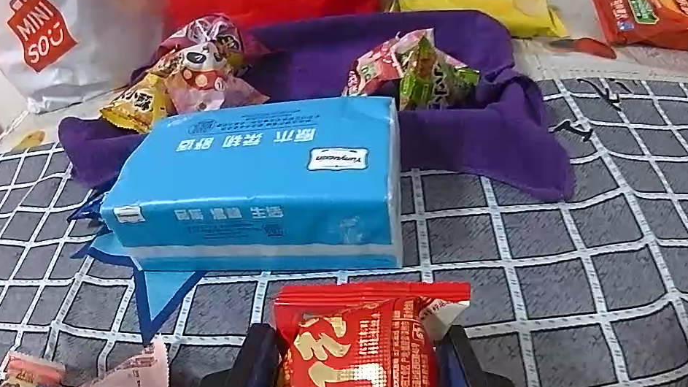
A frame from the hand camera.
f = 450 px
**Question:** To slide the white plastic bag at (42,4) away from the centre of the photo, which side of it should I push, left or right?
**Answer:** right

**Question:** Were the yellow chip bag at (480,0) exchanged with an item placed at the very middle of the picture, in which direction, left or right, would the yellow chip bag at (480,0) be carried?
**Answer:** left

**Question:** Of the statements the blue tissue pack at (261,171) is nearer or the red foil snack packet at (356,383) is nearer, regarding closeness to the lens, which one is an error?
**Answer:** the blue tissue pack is nearer

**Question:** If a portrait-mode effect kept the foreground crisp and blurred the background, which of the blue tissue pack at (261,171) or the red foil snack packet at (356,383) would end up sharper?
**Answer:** the red foil snack packet

